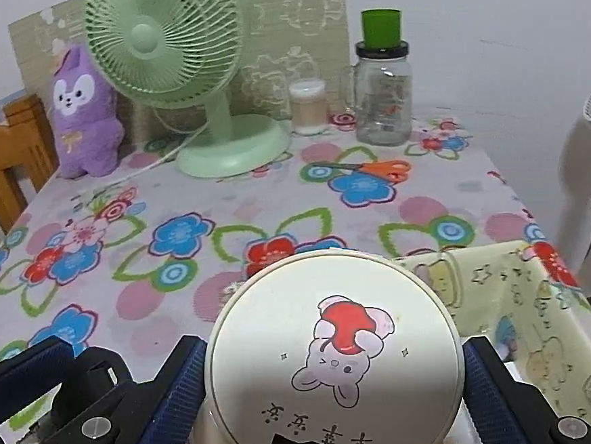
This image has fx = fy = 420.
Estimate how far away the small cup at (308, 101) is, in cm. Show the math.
Physical size ≈ 8.7 cm
Opposite edges: (306, 78), (311, 135)
Size in the image = sqrt((311 - 306)^2 + (135 - 78)^2) = 57 px
Distance = focal length * physical size / size in the image = 420 * 8.7 / 57 = 64.1 cm
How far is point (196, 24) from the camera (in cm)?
38.0
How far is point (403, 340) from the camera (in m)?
0.11
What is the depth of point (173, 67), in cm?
41.1
